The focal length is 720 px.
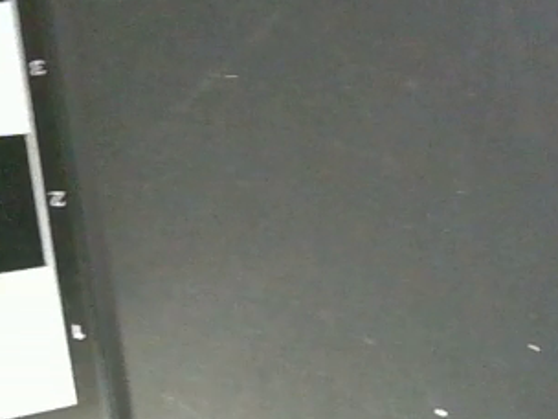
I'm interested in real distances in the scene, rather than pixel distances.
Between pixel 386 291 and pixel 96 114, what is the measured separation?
0.103 meters

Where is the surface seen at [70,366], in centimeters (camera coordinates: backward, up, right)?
(-16.2, -3.7, -4.9)

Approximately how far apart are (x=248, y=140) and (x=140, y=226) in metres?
0.042

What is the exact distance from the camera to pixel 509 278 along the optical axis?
0.252m

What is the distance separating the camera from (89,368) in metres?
0.164

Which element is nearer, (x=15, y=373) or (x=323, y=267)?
(x=15, y=373)

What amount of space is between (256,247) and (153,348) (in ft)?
0.137

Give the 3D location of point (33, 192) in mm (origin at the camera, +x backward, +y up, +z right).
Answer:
(-163, 4, -57)

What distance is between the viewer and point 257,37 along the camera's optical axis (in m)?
0.215

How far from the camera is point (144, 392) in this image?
7.29 inches

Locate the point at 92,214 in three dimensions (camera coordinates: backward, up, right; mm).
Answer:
(-170, -1, -45)

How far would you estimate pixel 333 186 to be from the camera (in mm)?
222

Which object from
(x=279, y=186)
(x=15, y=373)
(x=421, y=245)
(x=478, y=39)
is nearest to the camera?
(x=15, y=373)

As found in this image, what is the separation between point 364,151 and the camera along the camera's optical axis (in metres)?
0.229

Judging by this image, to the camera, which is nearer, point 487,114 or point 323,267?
point 323,267

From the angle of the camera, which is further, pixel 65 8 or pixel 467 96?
pixel 467 96

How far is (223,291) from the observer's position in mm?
200

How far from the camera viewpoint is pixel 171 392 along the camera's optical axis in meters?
0.189

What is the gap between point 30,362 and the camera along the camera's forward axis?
0.157 metres

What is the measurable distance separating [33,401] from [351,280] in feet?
0.337

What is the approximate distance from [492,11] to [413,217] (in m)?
0.080

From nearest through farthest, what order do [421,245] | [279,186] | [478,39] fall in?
1. [279,186]
2. [421,245]
3. [478,39]

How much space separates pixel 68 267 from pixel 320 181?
0.279ft
